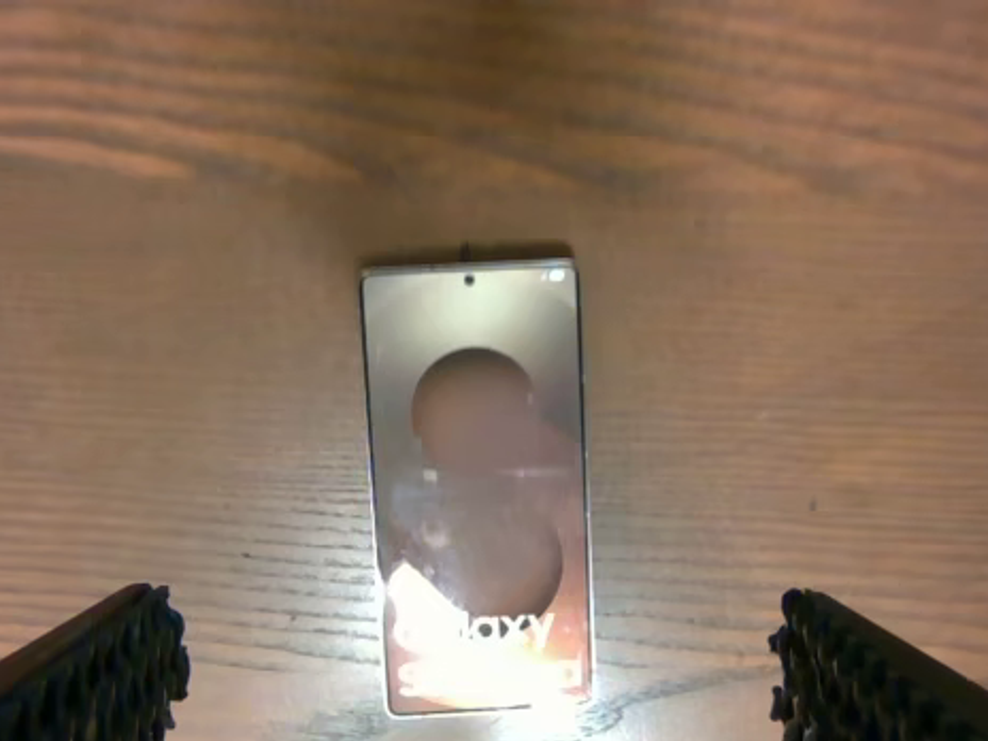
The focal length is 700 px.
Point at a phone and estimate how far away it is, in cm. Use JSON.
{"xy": [469, 322], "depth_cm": 24.2}
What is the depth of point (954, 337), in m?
0.263
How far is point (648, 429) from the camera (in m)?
0.259
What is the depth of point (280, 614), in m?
0.256
